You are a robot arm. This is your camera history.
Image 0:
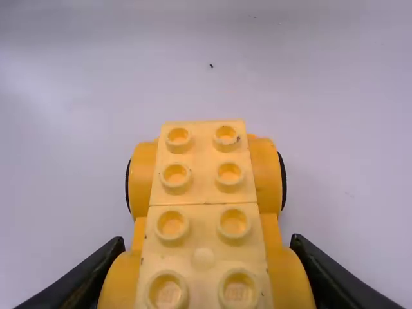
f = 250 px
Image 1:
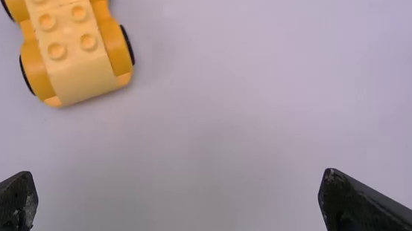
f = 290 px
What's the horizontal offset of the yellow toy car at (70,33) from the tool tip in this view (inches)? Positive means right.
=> -2.2
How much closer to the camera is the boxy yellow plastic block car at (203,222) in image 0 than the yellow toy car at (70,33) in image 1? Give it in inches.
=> 3.3
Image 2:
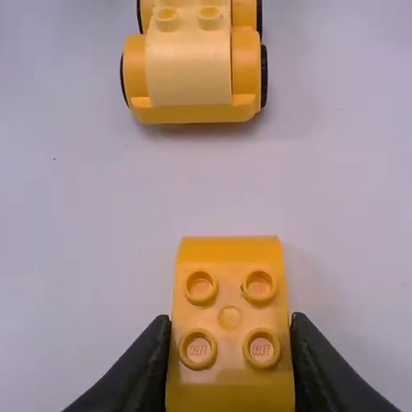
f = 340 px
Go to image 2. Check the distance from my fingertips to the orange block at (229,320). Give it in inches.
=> 0.4
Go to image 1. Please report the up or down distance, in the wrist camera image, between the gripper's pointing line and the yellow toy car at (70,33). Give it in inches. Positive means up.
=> +1.1
